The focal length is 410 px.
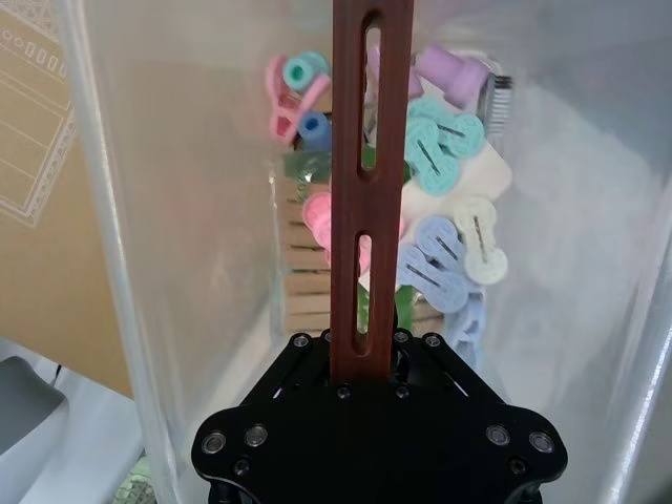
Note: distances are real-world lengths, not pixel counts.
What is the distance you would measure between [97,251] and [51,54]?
180 millimetres

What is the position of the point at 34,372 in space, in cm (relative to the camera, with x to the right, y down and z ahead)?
(-36.5, 14.6, 49.6)

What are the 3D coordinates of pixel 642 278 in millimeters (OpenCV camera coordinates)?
(287, 24, 380)

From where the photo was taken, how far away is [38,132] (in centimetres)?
37.5

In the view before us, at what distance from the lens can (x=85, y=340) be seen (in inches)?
17.28

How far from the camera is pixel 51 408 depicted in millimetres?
470

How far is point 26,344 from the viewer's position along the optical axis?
0.439 m

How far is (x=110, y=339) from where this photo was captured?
1.442ft

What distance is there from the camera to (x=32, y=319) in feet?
1.409

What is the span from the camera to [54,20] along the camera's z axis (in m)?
0.347

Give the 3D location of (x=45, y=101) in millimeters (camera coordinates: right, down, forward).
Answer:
(-259, -136, 367)

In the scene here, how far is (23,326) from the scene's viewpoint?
431 millimetres

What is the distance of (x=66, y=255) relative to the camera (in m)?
0.410

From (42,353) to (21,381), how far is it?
6.4 cm
